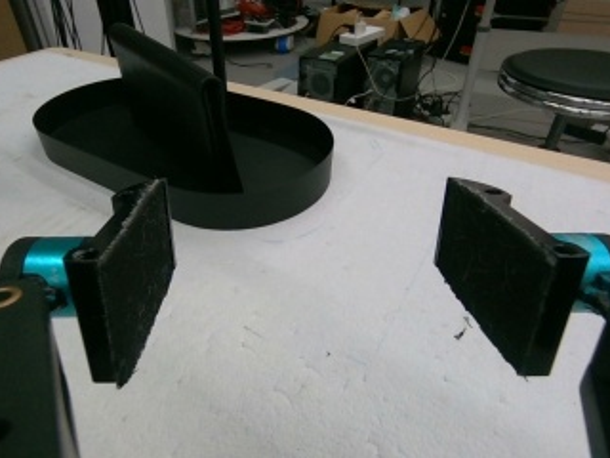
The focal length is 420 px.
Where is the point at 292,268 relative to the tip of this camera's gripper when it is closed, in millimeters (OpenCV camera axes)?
(-8, 18, 142)

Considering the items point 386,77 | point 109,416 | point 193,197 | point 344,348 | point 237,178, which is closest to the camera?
point 109,416

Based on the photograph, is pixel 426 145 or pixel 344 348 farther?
pixel 426 145

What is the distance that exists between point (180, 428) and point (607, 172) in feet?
1.316

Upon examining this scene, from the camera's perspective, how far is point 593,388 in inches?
2.90

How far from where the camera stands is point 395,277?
252 millimetres

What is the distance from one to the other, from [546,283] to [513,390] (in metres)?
0.146

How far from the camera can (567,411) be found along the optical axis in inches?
7.44

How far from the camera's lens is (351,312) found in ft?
0.753

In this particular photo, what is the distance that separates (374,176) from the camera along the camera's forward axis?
34.2 cm

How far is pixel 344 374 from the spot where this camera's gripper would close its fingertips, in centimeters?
10.8

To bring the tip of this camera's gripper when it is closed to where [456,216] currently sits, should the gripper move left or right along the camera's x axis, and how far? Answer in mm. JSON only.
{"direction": "right", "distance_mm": 38}

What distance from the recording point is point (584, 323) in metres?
0.229

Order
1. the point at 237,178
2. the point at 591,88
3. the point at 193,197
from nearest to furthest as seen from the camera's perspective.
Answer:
the point at 193,197 < the point at 237,178 < the point at 591,88

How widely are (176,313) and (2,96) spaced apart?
0.452 m

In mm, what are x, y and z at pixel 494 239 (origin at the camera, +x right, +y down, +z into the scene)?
(40, 2, 92)

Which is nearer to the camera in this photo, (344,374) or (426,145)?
(344,374)

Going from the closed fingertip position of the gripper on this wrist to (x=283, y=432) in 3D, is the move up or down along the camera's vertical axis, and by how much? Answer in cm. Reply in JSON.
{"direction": "down", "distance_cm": 8.0}

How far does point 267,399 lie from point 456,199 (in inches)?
5.05

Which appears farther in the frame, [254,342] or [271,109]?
[271,109]

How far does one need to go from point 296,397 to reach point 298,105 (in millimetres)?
375

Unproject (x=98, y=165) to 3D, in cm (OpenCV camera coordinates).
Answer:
(-15.9, -4.9, 30.7)

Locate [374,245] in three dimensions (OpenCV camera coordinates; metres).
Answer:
(0.045, 0.011, 0.274)

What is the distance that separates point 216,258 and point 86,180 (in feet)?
0.508

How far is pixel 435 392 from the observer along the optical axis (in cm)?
19.4

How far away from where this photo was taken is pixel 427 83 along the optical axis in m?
2.302

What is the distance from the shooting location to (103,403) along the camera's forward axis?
0.596ft
